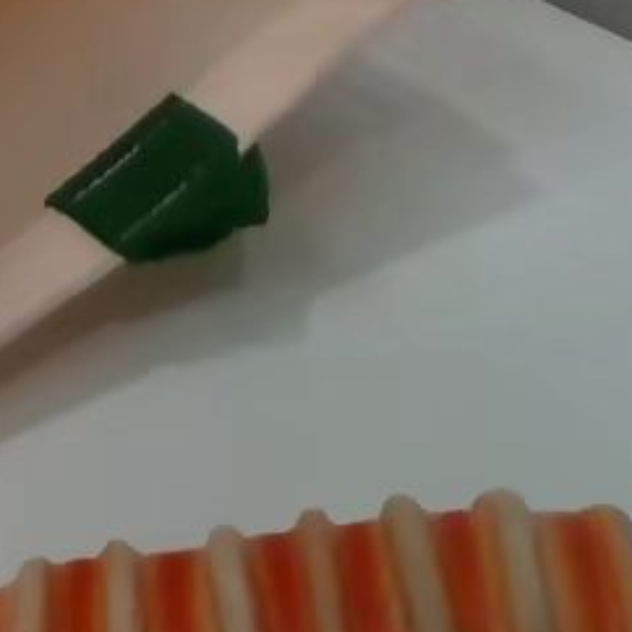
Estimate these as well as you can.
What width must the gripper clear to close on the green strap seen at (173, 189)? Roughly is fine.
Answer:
Looks like 4cm.
